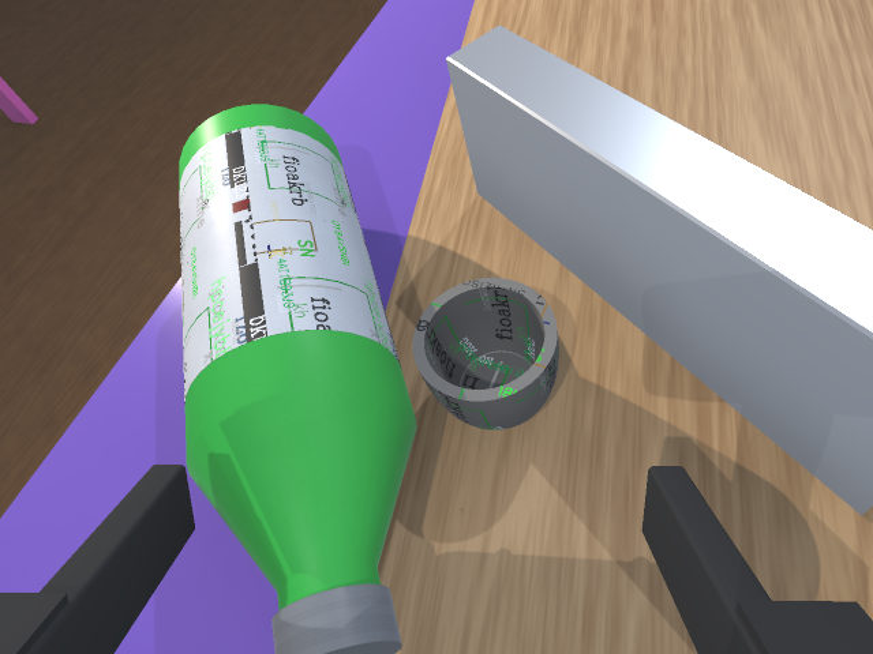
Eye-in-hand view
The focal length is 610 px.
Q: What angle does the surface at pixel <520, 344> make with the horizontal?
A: 71°.
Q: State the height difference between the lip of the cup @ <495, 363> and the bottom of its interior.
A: 3.2 cm.
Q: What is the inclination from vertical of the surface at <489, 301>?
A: 2°.
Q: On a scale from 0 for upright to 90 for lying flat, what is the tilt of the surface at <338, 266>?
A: 38°.
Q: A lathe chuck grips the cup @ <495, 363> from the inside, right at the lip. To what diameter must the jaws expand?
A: 3.8 cm.
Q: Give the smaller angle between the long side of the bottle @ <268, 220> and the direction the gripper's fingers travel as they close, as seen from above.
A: 73°.
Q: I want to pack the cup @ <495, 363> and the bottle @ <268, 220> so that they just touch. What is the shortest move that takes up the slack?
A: 0.5 cm.
